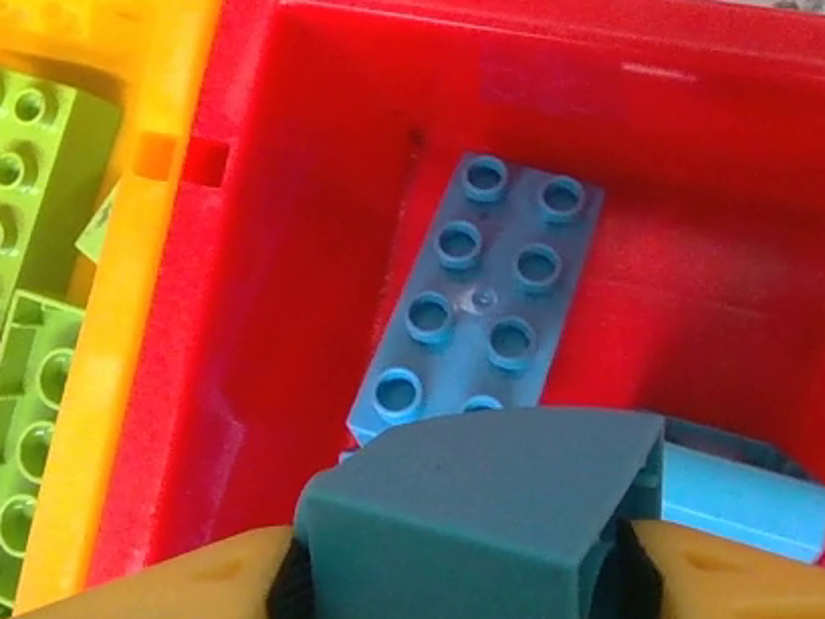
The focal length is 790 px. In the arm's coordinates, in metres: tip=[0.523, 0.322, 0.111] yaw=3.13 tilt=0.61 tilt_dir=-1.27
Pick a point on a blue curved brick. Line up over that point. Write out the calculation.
Blue curved brick: pixel (468, 555)
Where the gripper would land: (463, 561)
Offset right in the image ≈ 0.004 m
Offset up in the image ≈ 0.005 m
Image right, in the arm's axes = (cos(yaw), sin(yaw)) = (cos(3.13), sin(3.13)) = (-1.000, 0.012)
Image up, in the arm's axes = (-sin(yaw), cos(yaw)) = (-0.012, -1.000)
Move = offset right · image right + offset up · image up = 0.004 · (-1.000, 0.012) + 0.005 · (-0.012, -1.000) = (-0.004, -0.005) m
New position = tip + move = (0.523, 0.322) + (-0.004, -0.005) = (0.519, 0.317) m
Length of the move = √((-0.004)² + (-0.005)²) = 0.006 m
Already lined up (within 0.02 m)? 0.006 < 0.02, so yes
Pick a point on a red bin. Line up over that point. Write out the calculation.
Red bin: pixel (811, 182)
Where the gripper would land: (463, 561)
Offset right in the image ≈ 0.052 m
Offset up in the image ≈ 0.054 m
Image right, in the arm's axes = (cos(yaw), sin(yaw)) = (cos(3.13), sin(3.13)) = (-1.000, 0.012)
Image up, in the arm's axes = (-sin(yaw), cos(yaw)) = (-0.012, -1.000)
Move = offset right · image right + offset up · image up = 0.052 · (-1.000, 0.012) + 0.054 · (-0.012, -1.000) = (-0.053, -0.053) m
New position = tip + move = (0.523, 0.322) + (-0.053, -0.053) = (0.470, 0.269) m
Length of the move = √((-0.053)² + (-0.053)²) = 0.075 m
Already lined up (within 0.02 m)? 0.075 ≥ 0.02, so no
